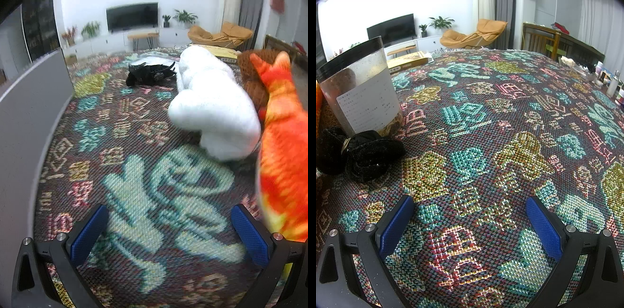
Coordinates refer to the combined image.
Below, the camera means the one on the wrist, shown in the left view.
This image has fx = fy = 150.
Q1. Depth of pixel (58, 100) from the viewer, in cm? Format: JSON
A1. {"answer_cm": 18}

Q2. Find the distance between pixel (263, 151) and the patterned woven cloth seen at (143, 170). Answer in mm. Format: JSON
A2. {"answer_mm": 113}

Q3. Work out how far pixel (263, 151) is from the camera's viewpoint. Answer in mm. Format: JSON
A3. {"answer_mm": 105}

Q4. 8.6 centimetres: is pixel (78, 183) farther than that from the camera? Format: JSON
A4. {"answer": true}

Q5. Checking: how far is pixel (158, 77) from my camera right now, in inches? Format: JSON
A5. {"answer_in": 8}

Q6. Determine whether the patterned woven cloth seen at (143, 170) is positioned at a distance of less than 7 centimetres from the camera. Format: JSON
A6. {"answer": false}

